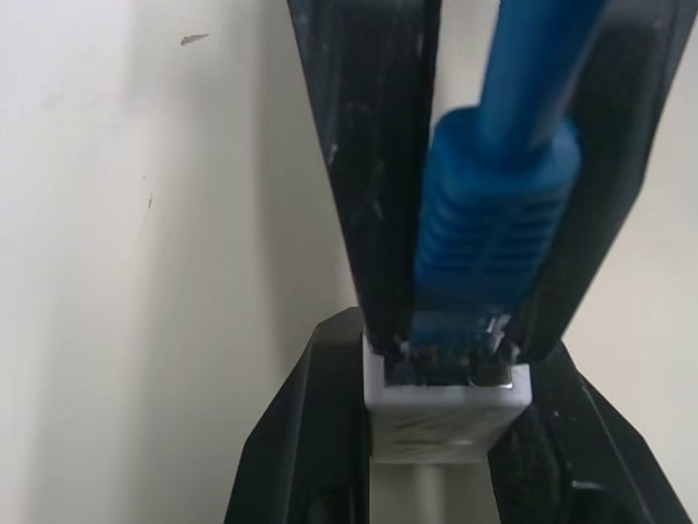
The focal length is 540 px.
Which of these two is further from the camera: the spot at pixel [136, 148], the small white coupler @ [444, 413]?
spot at pixel [136, 148]
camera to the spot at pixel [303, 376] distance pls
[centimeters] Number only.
6.9
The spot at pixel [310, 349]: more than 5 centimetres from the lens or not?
yes
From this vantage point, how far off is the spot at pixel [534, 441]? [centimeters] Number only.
6.3
